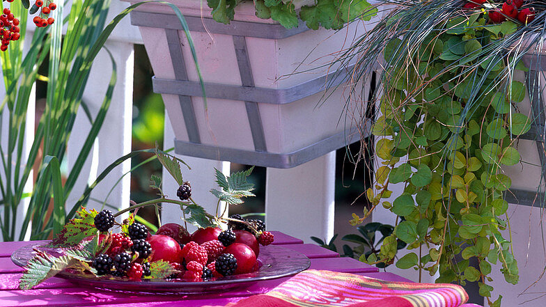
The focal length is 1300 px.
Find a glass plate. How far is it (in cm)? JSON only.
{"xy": [236, 281], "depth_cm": 113.1}
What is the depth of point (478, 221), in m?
1.186
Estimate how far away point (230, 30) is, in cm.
130.9
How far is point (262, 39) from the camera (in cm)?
130.0
